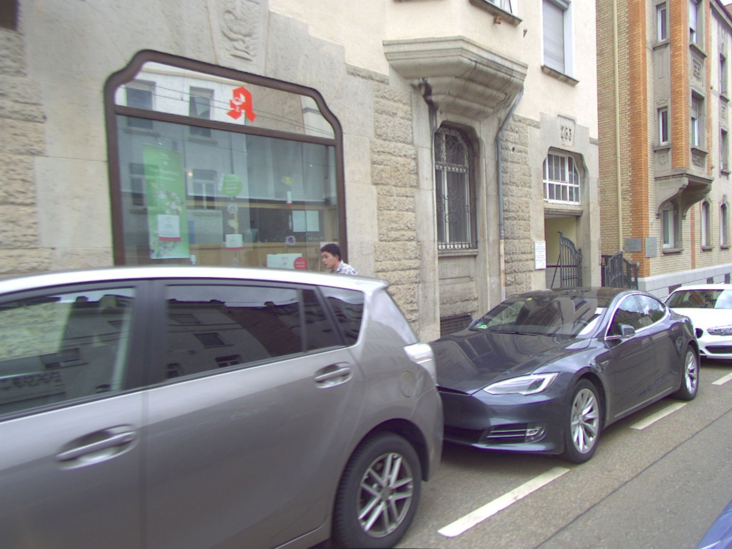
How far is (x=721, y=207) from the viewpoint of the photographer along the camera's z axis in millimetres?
18624

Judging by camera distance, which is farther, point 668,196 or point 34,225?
point 668,196

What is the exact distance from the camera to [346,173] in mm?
6650

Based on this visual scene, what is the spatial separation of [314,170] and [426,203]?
204 cm

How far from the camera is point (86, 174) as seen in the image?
4.71 meters

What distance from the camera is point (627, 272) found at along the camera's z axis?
1403cm

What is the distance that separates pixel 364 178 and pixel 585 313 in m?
3.86

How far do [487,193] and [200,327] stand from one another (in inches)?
267

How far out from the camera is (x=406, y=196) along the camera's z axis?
24.3 ft

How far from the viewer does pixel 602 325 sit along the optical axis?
4.43 metres

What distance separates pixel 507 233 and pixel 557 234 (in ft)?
13.2

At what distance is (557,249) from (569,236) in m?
0.50

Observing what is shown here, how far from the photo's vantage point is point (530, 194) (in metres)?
9.68

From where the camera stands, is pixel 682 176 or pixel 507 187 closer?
pixel 507 187

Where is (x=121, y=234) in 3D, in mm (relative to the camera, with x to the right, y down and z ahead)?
(-2694, -423, 5157)

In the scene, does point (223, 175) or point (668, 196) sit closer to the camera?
point (223, 175)

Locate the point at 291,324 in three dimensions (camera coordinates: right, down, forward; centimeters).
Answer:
(-62, 40, 388)

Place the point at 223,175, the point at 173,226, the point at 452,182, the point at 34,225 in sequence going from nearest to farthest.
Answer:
the point at 34,225
the point at 173,226
the point at 223,175
the point at 452,182

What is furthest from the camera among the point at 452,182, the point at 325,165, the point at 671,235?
the point at 671,235

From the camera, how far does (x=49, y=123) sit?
4520mm

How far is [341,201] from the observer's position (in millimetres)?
6632

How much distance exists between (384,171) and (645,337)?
13.8 ft

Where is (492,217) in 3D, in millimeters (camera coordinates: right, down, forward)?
(2514, -1075, 8837)
